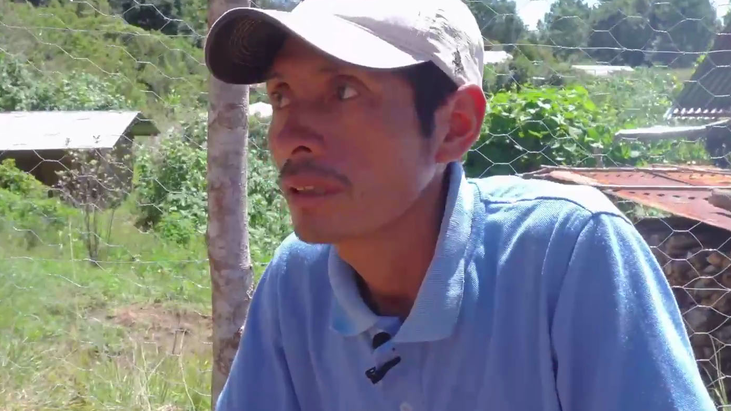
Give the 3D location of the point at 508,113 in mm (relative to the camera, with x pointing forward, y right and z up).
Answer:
(3414, 564, 361)

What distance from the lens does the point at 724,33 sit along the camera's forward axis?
308 cm

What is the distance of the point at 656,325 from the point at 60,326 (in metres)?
3.40

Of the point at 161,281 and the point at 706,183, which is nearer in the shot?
the point at 706,183

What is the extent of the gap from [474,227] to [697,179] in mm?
2589

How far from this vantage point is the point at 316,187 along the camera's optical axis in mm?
1113

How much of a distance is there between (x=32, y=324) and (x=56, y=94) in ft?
14.5

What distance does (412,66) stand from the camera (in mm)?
1129

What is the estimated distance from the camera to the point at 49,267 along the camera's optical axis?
4.95 metres

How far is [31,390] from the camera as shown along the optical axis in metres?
3.04

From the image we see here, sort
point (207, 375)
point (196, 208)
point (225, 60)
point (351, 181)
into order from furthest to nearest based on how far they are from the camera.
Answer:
point (196, 208) → point (207, 375) → point (225, 60) → point (351, 181)

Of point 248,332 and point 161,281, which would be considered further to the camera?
point 161,281

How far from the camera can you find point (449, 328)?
1138 mm

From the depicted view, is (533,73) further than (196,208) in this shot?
No

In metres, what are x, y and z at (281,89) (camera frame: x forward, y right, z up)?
(1.19, -0.11, 0.16)

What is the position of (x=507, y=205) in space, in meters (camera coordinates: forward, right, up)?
(1.20, 0.20, 0.00)

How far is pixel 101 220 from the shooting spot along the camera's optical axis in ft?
19.8

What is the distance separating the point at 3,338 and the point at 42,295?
2.41 ft

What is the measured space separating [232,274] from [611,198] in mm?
1639

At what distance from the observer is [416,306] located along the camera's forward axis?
115 centimetres

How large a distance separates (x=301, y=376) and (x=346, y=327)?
7.1 inches

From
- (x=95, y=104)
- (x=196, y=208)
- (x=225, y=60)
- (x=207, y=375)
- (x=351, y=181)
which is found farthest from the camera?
(x=95, y=104)

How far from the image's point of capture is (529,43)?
10.1 ft
